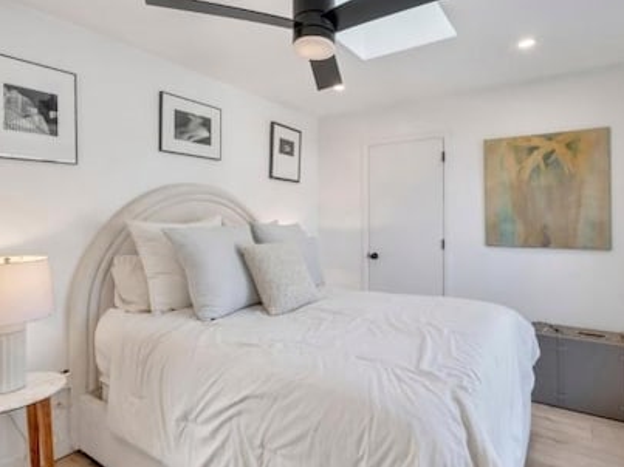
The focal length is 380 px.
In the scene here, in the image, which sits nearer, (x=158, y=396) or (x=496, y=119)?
(x=158, y=396)

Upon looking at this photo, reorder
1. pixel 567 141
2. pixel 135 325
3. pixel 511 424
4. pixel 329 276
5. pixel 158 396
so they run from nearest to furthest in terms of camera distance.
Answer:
pixel 511 424
pixel 158 396
pixel 135 325
pixel 567 141
pixel 329 276

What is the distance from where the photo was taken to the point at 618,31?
2098mm

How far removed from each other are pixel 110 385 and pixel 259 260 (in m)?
0.92

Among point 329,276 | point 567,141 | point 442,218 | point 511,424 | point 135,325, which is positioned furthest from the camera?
point 329,276

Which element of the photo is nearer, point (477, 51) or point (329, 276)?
point (477, 51)

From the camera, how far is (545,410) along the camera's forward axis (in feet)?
8.07

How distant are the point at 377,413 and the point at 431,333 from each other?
649 mm

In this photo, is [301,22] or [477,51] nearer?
[301,22]

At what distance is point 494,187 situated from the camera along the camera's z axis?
119 inches

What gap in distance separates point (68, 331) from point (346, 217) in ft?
8.17

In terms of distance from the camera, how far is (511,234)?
2.95 meters

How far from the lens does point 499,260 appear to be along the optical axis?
9.96 ft

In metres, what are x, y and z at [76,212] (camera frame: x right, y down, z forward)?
(-1.31, -0.11, 2.30)

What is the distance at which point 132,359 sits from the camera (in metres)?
1.83

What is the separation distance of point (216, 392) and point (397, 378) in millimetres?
671

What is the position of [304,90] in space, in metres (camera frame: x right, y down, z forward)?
(-0.05, -1.20, 3.27)

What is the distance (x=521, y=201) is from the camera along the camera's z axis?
9.52 ft

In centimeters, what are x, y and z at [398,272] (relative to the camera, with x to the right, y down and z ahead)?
(83, 38, 356)

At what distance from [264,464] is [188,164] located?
2183 mm

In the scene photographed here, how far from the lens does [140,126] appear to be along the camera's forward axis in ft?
8.53

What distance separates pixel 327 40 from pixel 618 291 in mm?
2645

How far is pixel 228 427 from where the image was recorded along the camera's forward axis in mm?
1359
